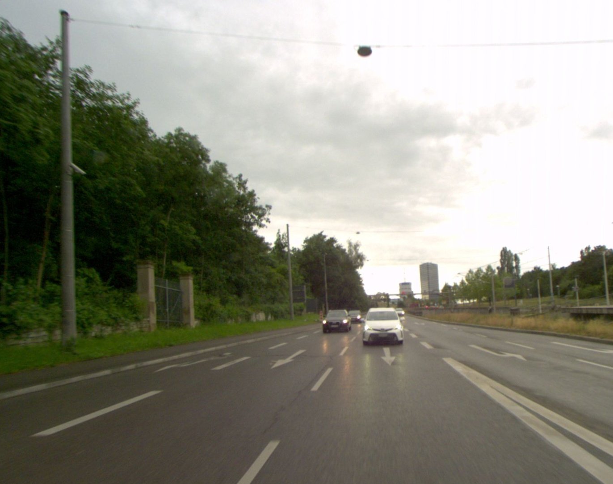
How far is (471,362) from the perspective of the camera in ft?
35.4

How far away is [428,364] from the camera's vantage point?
1078 cm

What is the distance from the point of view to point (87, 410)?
307 inches

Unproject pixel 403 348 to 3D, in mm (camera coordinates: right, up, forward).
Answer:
(3896, -4198, 15392)

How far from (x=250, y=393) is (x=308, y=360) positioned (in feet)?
16.1

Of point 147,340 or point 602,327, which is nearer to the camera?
point 602,327

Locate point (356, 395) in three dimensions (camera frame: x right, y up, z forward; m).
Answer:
(0.97, -2.96, 7.45)

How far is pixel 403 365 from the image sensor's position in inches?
426

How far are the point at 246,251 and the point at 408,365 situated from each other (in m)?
39.4

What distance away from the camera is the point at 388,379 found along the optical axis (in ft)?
29.3

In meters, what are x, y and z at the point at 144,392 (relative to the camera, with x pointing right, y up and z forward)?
(-3.55, -3.38, 9.37)

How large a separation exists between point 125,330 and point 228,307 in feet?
44.4

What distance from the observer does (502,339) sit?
1697 cm

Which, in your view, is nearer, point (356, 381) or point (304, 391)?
point (304, 391)

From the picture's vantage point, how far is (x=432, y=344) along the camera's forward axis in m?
16.7

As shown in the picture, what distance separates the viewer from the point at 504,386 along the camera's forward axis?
291 inches

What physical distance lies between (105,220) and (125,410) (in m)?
21.7

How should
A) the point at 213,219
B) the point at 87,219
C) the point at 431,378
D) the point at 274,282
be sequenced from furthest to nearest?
the point at 274,282
the point at 213,219
the point at 87,219
the point at 431,378

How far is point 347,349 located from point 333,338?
6295mm

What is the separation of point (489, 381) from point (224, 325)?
22619 mm

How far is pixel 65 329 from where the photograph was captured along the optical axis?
47.2ft

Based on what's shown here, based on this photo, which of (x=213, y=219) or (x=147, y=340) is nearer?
(x=147, y=340)

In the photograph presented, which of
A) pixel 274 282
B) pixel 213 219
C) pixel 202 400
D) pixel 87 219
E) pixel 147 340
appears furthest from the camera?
pixel 274 282
